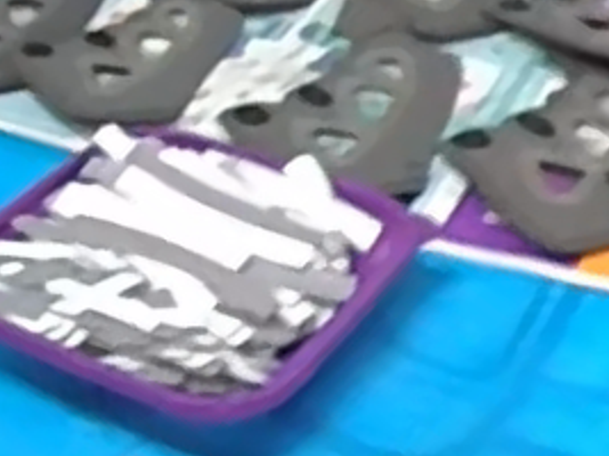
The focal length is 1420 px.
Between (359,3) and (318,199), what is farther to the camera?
(359,3)

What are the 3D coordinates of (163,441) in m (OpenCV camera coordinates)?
(-0.059, 0.089, 0.592)

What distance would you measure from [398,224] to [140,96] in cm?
22.0

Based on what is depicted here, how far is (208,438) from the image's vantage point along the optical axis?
0.592 m

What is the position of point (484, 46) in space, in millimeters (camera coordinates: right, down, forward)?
(109, -110, 894)

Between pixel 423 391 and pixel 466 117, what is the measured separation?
0.235 m

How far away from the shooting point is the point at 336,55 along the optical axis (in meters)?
0.887

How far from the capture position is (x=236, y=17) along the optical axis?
92.4 centimetres

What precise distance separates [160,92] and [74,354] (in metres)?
0.273

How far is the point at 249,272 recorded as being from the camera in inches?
25.47

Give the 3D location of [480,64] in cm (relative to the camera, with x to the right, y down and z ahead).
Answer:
(10.4, -9.7, 87.6)

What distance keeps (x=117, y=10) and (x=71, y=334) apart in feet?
1.193

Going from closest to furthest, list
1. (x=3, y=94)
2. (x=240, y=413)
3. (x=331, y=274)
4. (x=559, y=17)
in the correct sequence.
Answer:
(x=240, y=413)
(x=331, y=274)
(x=3, y=94)
(x=559, y=17)

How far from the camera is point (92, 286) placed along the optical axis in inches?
24.92

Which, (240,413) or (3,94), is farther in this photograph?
(3,94)

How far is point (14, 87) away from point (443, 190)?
0.858ft

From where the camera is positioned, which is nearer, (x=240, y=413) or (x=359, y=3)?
(x=240, y=413)

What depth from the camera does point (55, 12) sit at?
3.013 feet

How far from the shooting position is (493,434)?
0.618 metres

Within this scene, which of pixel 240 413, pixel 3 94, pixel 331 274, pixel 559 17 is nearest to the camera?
pixel 240 413

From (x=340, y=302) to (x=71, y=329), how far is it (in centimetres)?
12.2

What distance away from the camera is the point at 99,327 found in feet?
1.991

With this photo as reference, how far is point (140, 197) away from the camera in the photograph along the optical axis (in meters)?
0.692
